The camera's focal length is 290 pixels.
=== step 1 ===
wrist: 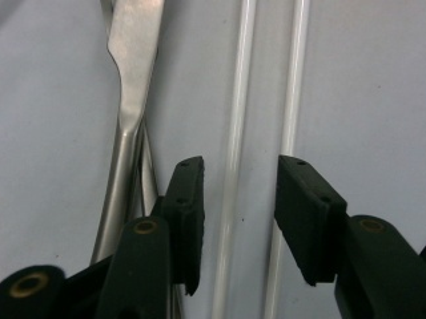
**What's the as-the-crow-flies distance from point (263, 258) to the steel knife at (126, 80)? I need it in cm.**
10.1 cm.

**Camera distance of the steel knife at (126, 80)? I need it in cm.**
12.4 cm.

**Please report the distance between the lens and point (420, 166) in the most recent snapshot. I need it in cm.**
13.9 cm.

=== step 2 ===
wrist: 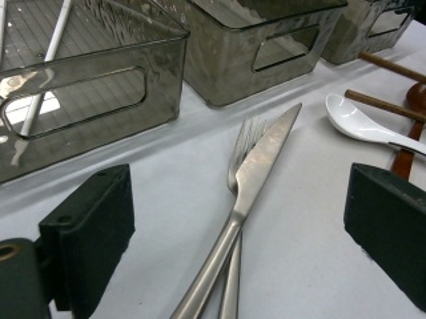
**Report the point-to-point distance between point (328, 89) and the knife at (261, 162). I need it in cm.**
16.0 cm.

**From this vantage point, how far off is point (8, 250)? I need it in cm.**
6.1 cm.

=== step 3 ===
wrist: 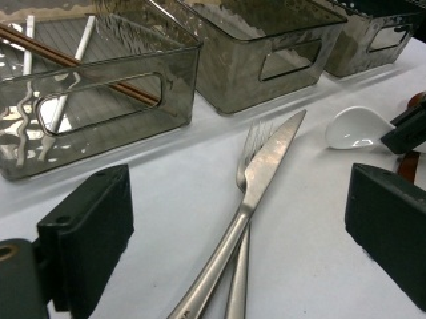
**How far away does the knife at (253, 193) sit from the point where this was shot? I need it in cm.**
20.3 cm.

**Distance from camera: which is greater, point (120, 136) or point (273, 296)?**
Point (120, 136).

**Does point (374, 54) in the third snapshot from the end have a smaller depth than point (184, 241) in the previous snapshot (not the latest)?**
Yes.

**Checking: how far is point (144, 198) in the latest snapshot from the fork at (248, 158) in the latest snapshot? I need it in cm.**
9.1 cm.

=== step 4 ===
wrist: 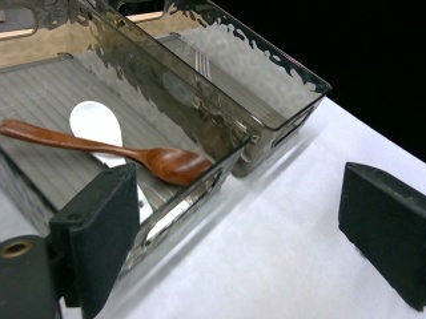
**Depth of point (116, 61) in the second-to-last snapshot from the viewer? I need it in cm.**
18.0 cm.

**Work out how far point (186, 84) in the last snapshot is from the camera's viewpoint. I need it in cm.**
26.5 cm.

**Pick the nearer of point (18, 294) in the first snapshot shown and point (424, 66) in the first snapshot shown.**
Point (18, 294) in the first snapshot shown.

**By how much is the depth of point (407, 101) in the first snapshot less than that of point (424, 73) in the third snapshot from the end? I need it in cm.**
23.0 cm.

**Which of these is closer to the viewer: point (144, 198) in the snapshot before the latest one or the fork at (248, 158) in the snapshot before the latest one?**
Point (144, 198) in the snapshot before the latest one.

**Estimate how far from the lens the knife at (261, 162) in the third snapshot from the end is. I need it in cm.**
20.8 cm.

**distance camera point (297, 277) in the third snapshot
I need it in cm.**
18.0 cm.

